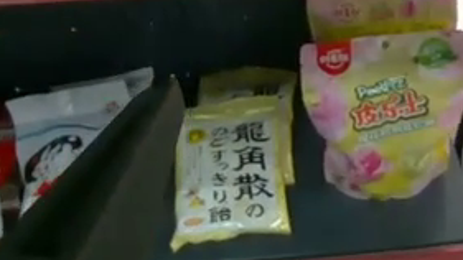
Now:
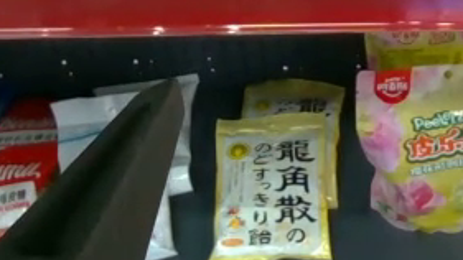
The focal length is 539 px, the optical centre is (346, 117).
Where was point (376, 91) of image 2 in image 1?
[319, 63]
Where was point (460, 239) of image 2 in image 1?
[412, 204]
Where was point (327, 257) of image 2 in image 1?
[286, 229]
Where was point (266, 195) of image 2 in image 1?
[224, 174]
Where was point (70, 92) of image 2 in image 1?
[24, 91]
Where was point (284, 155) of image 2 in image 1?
[240, 137]
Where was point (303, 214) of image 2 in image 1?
[261, 190]
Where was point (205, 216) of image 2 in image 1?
[166, 200]
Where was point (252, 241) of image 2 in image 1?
[213, 218]
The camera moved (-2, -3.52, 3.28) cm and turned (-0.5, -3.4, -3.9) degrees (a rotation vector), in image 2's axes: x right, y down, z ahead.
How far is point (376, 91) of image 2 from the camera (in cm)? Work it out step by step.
Same point in image 1: (319, 63)
Lens distortion: small
Without the rotation = (319, 63) rotated by (0.5, 3.4, 3.9) degrees = (355, 58)
Parallax in y = 58 - 91 = -33 px
Pixels from centre = 58 - 117 = -59 px
Depth = (focal length · move down - pixels from centre · move ahead) / parallax = (539 · (-3.52) - (-59) · 3.28) / (-33) = (-1897.28 - (-193.52)) / (-33) = -1703.76 / (-33) = 51.6 cm
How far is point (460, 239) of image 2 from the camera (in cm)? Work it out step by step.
Same point in image 1: (412, 204)
Lens distortion: small
Without the rotation = (412, 204) rotated by (0.5, 3.4, 3.9) degrees = (439, 205)
Parallax in y = 205 - 239 = -34 px
Pixels from centre = 205 - 117 = 88 px
Depth = (focal length · move down - pixels from centre · move ahead) / parallax = (539 · (-3.52) - 88 · 3.28) / (-34) = (-1897.28 - 288.64) / (-34) = -2185.92 / (-34) = 64.3 cm
